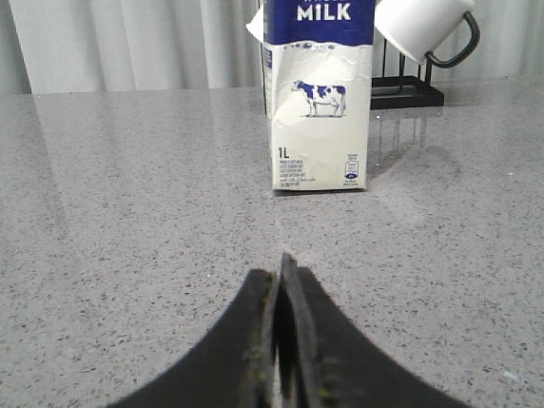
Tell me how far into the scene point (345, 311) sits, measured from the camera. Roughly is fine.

The range from the camera to point (345, 311) is 24 centimeters.

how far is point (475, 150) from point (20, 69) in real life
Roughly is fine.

The segment joining point (20, 69) and point (475, 150) has a length of 69 centimeters.

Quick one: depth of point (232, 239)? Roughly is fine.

Relative to the camera, point (232, 239) sits at a depth of 31 centimeters.

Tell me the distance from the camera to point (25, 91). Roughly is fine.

The photo places point (25, 91) at a depth of 77 centimeters.

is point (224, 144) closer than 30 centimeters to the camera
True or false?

false

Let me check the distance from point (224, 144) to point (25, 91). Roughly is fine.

Point (224, 144) and point (25, 91) are 46 centimeters apart.

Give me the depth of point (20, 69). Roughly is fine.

Point (20, 69) appears at a camera distance of 75 centimeters.

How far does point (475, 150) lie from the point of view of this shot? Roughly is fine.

From the viewpoint of this photo, point (475, 150) is 43 centimeters away.

